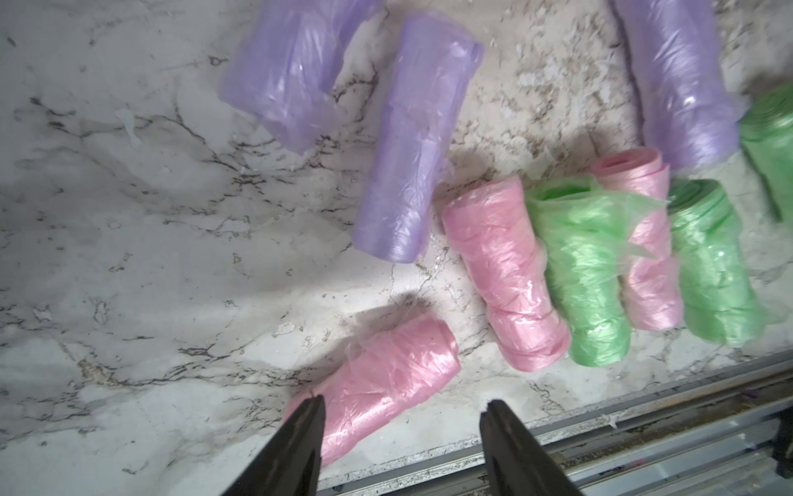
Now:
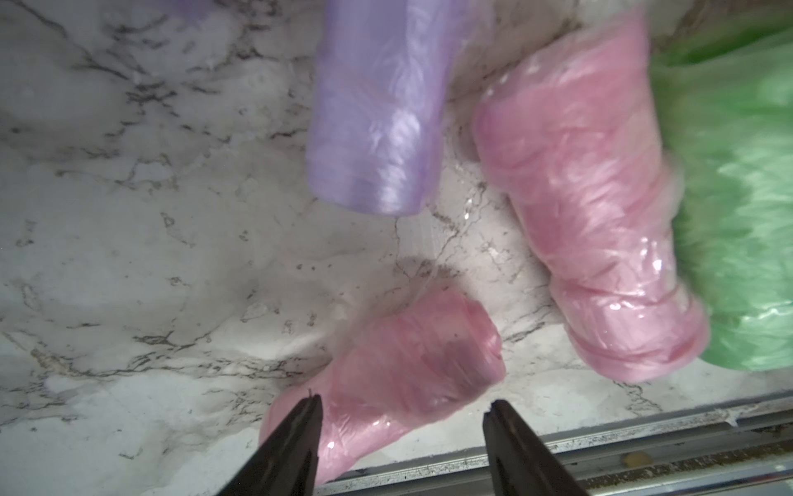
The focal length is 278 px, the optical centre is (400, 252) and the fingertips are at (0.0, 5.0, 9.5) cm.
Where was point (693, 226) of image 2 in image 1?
[556, 277]
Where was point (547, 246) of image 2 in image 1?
[483, 285]
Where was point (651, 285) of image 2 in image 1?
[537, 308]
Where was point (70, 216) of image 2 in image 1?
[163, 252]
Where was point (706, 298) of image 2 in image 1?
[570, 320]
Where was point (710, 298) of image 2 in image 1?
[571, 320]
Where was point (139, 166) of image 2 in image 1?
[227, 222]
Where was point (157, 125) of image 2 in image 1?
[247, 198]
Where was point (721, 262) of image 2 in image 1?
[571, 298]
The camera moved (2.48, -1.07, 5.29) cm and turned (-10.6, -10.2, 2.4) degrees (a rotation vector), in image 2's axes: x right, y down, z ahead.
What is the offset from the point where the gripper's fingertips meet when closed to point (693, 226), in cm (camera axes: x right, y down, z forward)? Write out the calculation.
In image 1: (556, 277)
Lens distortion: small
With the camera's turn undone = (556, 277) rotated by (10.6, 10.2, -2.4) degrees = (630, 217)
Disparity in x = 630 - 693 = -63 px
Pixels from centre = 630 - 400 = 230 px
Depth = (focal length * move right - pixels from centre * move ahead) / disparity = (278 * 2.48 - 230 * 5.29) / (-63) = (689.44 - 1216.7) / (-63) = -527.26 / (-63) = 8.4 cm
Right of the camera = (x - centre x) * depth / focal length = (693 - 400) * 8.4 / 278 = 8.9 cm
Down from the camera = (y - centre y) * depth / focal length = (226 - 252) * 8.4 / 278 = -0.8 cm
Offset = (right, down, depth) - fingertips = (8.9, -0.8, 8.4) - (0.0, 5.0, 9.5) = (8.9, -5.8, -1.1) cm
Is that point where the fingertips would close? no
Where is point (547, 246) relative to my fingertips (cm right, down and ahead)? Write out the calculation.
In image 1: (483, 285)
Lens distortion: small, but non-square pixels can throw off triangulation
Depth by eye: about 8.0 cm
Right of the camera = (x - centre x) * depth / focal length = (547 - 400) * 8.0 / 278 = 4.2 cm
Down from the camera = (y - centre y) * depth / focal length = (246 - 252) * 8.0 / 278 = -0.2 cm
Offset = (right, down, depth) - fingertips = (4.2, -0.2, 8.0) - (0.0, 5.0, 9.5) = (4.2, -5.2, -1.5) cm
Is that point where the fingertips would close? no
